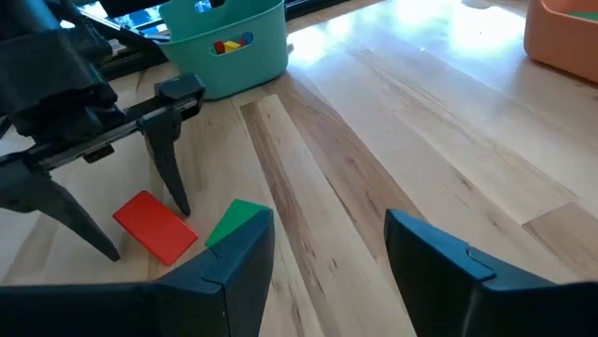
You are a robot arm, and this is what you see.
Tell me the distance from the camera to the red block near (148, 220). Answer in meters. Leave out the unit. 0.220
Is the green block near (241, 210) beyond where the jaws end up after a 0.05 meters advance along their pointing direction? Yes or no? Yes
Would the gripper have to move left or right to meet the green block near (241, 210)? left
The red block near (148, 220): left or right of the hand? left
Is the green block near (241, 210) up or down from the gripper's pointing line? down
